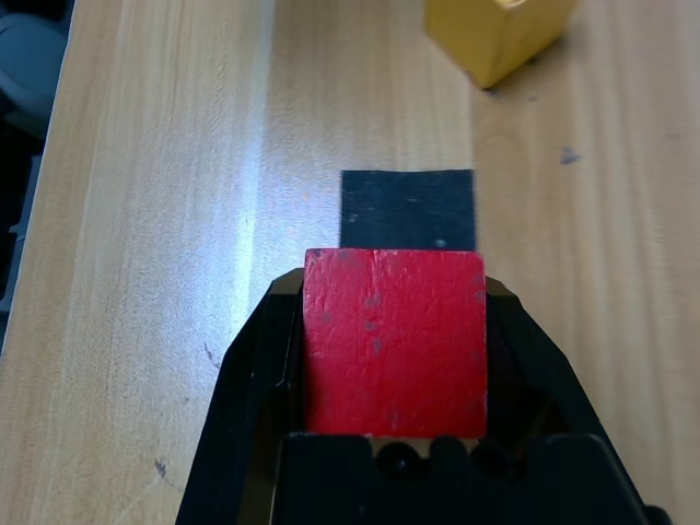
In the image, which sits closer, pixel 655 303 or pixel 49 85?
pixel 655 303

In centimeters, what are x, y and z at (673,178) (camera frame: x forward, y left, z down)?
(15.2, -11.7, -3.0)

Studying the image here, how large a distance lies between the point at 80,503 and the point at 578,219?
7.68 inches

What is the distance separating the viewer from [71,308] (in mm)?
157

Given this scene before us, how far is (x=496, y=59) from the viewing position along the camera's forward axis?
151 millimetres

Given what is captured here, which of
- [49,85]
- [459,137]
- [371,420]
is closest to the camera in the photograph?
[371,420]

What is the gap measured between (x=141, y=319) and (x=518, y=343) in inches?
5.00

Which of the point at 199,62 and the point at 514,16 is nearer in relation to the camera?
the point at 514,16

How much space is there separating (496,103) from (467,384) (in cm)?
11.8

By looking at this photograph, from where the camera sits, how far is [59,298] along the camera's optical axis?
15.8 centimetres

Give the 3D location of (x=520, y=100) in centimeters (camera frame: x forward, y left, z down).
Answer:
(16.4, -6.7, -6.2)

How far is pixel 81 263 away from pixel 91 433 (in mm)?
61

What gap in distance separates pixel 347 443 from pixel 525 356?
45mm

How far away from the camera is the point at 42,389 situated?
151mm

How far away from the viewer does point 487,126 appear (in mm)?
162

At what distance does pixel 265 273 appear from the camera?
155 mm

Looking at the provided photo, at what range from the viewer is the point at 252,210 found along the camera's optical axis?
16.1 centimetres

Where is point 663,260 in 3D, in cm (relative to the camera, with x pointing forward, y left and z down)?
(14.6, -10.9, 0.0)

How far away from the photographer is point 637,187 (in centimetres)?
15.3

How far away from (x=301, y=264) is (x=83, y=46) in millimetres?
137

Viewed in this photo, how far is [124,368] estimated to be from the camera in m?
0.151

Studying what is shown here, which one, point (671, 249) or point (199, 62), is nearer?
point (671, 249)

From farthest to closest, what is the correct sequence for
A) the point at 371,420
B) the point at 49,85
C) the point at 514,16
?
the point at 49,85 → the point at 514,16 → the point at 371,420
